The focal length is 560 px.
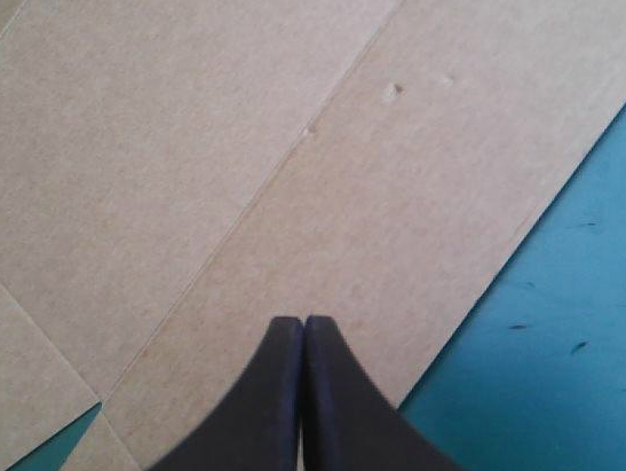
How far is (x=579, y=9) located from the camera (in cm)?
21.3

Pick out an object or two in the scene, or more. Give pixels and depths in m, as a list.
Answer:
- teal-green worktop (584, 305): 0.193 m
- box (219, 132): 0.259 m

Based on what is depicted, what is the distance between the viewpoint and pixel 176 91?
0.893 ft

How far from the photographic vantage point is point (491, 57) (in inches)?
8.73

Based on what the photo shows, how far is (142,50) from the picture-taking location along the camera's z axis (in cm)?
28.5

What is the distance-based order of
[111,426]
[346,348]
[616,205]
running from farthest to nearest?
[111,426] → [616,205] → [346,348]

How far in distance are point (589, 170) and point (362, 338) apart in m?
0.101

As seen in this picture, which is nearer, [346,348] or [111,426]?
[346,348]

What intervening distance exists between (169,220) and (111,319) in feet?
0.170

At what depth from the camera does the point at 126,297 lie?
0.846 ft

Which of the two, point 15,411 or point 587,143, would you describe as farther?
point 15,411

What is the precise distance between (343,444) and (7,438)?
0.812 ft

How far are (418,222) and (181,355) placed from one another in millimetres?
114

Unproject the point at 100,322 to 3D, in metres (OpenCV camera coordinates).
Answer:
(-0.098, 0.040, 0.260)

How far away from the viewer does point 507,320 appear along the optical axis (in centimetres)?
20.0

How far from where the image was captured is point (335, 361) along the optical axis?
0.099 metres

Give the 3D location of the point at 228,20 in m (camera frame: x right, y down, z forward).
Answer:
(-0.041, -0.104, 0.269)

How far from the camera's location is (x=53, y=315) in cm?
27.1
